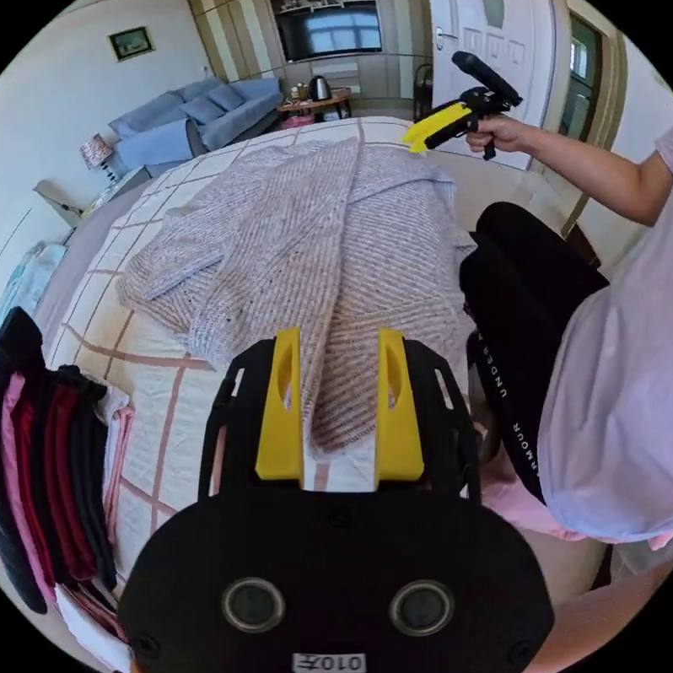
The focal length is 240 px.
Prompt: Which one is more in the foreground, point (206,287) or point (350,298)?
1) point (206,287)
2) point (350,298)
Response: 2

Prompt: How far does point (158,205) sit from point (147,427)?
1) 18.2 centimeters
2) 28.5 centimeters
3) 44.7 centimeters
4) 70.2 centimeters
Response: 4

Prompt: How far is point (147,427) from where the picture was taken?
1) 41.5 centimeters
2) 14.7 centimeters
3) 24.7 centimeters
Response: 3

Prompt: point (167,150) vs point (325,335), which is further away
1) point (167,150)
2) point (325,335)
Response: 1

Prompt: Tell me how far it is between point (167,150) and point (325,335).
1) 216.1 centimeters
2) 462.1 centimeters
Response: 1

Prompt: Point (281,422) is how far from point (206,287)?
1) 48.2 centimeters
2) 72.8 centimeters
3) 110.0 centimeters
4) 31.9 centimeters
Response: 4

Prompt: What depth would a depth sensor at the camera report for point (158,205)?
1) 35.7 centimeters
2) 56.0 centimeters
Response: 2

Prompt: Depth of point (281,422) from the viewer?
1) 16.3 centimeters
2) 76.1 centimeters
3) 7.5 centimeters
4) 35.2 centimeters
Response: 3

